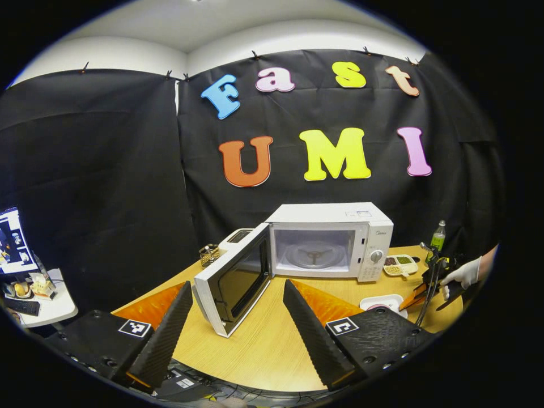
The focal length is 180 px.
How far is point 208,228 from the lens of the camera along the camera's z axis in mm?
971

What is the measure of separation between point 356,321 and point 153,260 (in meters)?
1.036

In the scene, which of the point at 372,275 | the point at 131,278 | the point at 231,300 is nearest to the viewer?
the point at 231,300

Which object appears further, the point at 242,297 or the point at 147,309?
the point at 242,297

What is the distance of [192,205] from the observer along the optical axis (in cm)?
94.5

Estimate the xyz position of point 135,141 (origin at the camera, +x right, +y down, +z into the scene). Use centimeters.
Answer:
(-69.5, -38.0, 68.2)

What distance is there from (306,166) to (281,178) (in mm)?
143

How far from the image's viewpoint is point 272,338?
0.309 m

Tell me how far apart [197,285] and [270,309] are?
0.885ft

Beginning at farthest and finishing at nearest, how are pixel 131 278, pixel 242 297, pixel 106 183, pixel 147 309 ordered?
pixel 131 278 > pixel 106 183 > pixel 242 297 > pixel 147 309

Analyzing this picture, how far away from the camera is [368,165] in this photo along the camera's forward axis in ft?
2.515

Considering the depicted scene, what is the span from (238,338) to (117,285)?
0.825 metres

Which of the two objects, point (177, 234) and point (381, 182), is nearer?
point (381, 182)

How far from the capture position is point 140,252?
2.409 feet

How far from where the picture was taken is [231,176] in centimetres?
90.0

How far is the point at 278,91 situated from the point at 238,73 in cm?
30.5

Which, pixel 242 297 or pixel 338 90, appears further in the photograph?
pixel 338 90

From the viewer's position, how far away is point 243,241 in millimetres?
410

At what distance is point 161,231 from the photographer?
0.821 meters

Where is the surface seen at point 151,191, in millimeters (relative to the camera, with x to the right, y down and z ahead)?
(-620, -75, 778)

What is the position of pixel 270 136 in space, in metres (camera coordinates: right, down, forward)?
(0.000, -0.389, 0.854)

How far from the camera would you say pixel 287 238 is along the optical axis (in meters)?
0.674

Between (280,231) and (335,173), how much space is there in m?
0.448
